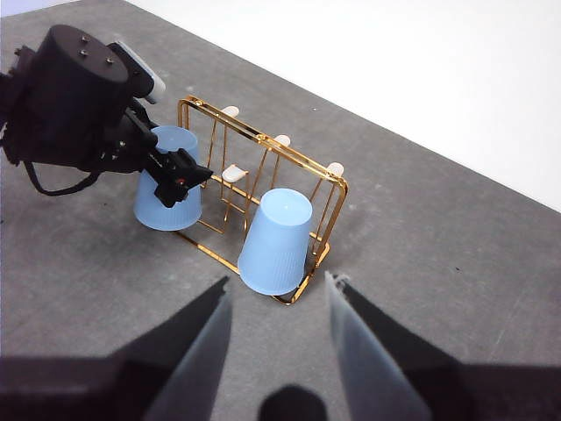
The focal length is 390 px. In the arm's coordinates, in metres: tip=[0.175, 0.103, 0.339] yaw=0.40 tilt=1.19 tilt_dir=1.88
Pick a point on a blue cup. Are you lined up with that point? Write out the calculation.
Blue cup: pixel (272, 260)
Going straight down, the gripper lands: below the image
Gap right in the image: about 0.038 m
Gap up in the image: about 0.200 m
Image right, in the arm's axes = (cos(yaw), sin(yaw)) = (cos(0.40), sin(0.40)) = (0.921, 0.389)
Image up, in the arm's axes = (-sin(yaw), cos(yaw)) = (-0.389, 0.921)
Move = gap right * image right + gap up * image up = 0.038 * (0.921, 0.389) + 0.200 * (-0.389, 0.921) = (-0.043, 0.199) m
Goal = tip + move = (0.175, 0.103) + (-0.043, 0.199) = (0.132, 0.302) m
Length of the move = sqrt((-0.043)^2 + 0.199^2) = 0.204 m
Lined up (within 0.02 m)? 0.204 >= 0.02, so no
